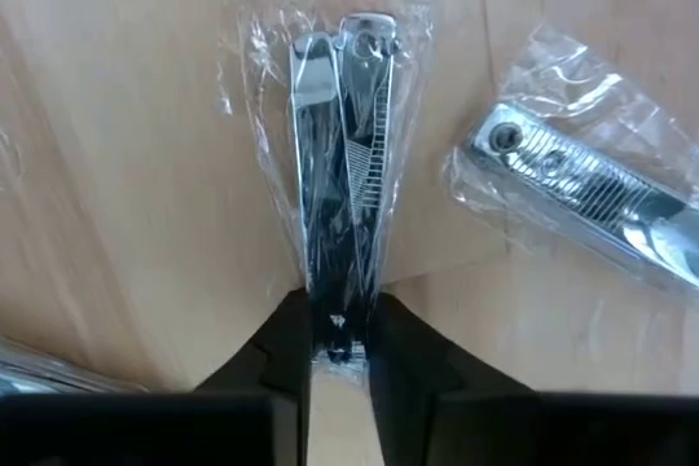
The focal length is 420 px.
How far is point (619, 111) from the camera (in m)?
0.084
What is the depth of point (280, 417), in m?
0.041
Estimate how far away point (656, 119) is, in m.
0.085
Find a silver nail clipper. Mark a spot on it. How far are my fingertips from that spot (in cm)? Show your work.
Where the fingertips would meet: pixel (340, 306), depth ≈ 10.9 cm
Silver nail clipper: pixel (638, 215), depth ≈ 8.4 cm
Ahead = object depth − fingertip depth = 8.4 − 10.9 = -2.5 cm
Right of the fingertips ≈ 5.8 cm
Down from the fingertips ≈ -2.2 cm
Straight-line distance = √(ahead² + right² + down²) = √((-2.5)² + 5.8² + (-2.2)²) = 6.7 cm
